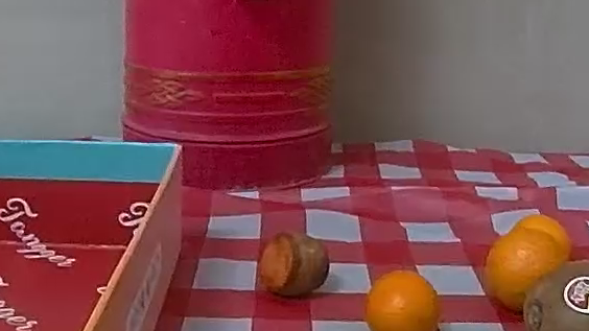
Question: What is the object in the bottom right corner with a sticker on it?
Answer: It looks like a brown kiwi fruit, partly cut off by the edge of the picture.

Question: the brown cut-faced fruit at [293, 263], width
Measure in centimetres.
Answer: 3.3 cm

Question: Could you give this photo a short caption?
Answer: Fruit scattered on a red and white checked tablecloth beside an open box and a tall pinkish-red container.

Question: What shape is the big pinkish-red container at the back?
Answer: It is a cylinder, with round, upright sides.

